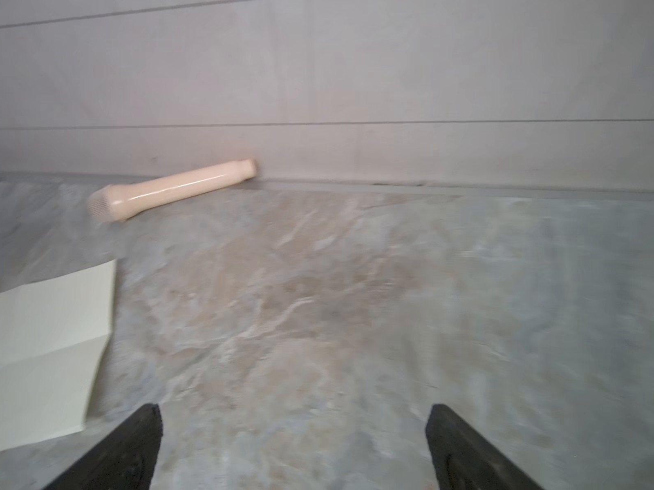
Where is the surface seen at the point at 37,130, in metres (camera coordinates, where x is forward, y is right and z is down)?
(0.402, -0.478, -0.179)

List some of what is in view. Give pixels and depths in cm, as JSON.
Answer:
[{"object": "letter", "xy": [7, 352], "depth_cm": 26.6}]

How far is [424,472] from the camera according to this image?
0.733 ft

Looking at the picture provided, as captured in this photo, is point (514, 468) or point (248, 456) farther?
point (248, 456)

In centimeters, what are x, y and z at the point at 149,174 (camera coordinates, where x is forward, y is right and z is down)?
(45.6, -31.7, -11.7)

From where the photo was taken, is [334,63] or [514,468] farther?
[334,63]

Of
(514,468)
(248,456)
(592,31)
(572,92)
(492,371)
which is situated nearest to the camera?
(514,468)

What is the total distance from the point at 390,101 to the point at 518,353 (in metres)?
0.28

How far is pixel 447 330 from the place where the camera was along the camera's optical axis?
0.29 metres

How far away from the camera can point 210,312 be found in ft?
0.98

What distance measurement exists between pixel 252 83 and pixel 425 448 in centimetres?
39.9

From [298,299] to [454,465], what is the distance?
0.24 meters

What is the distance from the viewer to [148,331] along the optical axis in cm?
28.3

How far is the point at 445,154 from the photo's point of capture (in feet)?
1.30

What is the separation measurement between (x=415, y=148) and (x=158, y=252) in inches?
14.49

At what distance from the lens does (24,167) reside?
0.46m

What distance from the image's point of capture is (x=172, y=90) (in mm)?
349

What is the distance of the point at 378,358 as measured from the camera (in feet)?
0.90
